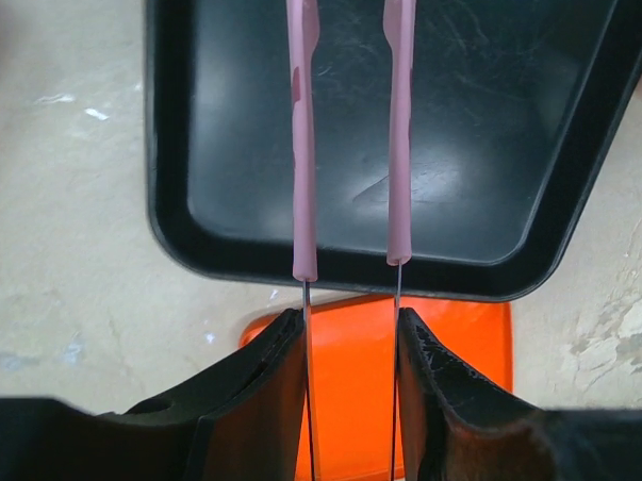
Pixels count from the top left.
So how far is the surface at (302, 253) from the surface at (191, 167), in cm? ~14 cm
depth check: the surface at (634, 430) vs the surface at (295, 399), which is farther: the surface at (295, 399)
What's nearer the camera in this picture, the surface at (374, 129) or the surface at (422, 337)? the surface at (422, 337)
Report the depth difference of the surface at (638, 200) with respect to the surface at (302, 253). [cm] ~14 cm
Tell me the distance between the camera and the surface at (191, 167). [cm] ~26 cm
